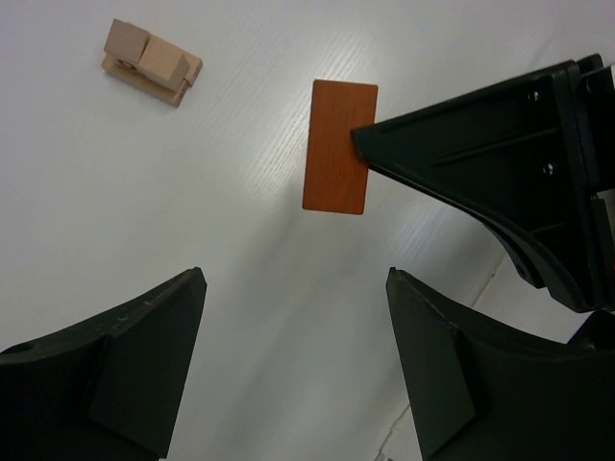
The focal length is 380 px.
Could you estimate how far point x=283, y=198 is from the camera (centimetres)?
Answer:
Approx. 38.1 centimetres.
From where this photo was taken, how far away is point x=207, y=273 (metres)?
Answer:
Approx. 0.374 metres.
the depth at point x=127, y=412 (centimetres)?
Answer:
Approx. 8.8 centimetres.
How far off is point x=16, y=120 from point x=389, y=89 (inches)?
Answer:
Approx. 14.3 inches.
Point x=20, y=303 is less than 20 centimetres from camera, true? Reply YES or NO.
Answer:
NO.
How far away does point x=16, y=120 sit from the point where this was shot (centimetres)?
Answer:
Approx. 35.1 centimetres.
